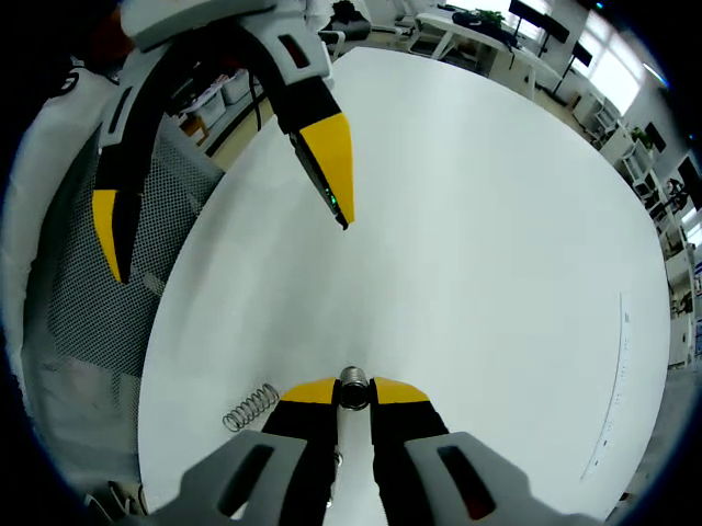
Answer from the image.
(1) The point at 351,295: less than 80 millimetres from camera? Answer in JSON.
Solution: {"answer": false}
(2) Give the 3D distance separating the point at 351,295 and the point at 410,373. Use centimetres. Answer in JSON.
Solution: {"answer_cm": 7}
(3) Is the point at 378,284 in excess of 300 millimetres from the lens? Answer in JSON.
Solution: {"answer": false}
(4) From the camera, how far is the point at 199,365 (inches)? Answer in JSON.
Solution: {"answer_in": 6}
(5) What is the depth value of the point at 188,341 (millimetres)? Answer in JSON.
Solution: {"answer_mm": 159}
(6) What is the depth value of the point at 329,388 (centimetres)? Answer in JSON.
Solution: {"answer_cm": 9}
